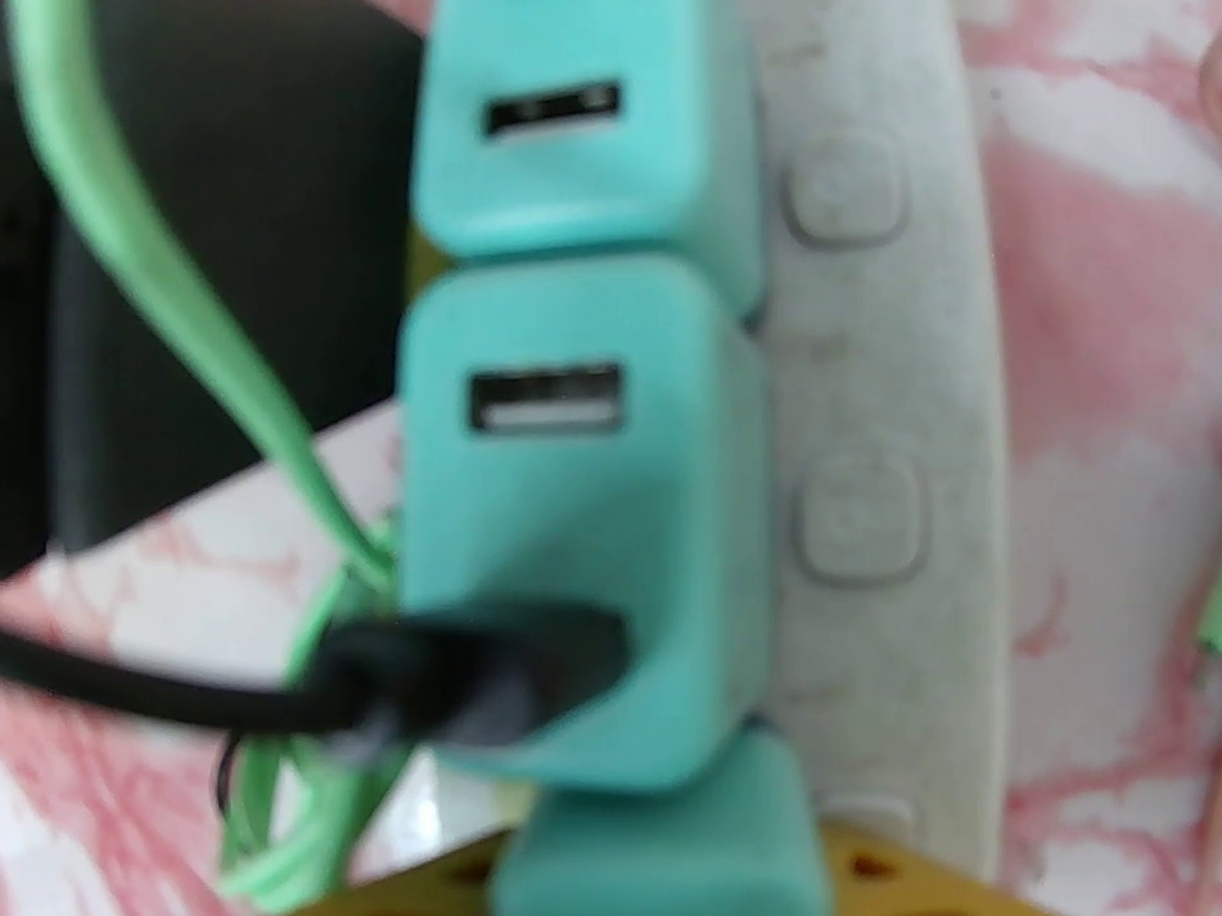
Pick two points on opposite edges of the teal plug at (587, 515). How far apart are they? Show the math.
True size: about 4.0 cm
Edge pixels: (587, 258), (587, 788)
Apparent size = 788 - 258 = 530 px
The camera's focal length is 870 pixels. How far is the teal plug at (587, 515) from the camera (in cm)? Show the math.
Depth = focal length * true size / apparent size = 870 * 4.0 / 530 = 6.6 cm
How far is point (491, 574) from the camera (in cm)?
6.3
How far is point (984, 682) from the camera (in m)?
0.092
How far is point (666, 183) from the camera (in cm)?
6.4
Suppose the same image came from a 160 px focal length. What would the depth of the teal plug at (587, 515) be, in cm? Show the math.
Depth = focal length * true size / apparent size = 160 * 4.0 / 530 = 1.2 cm
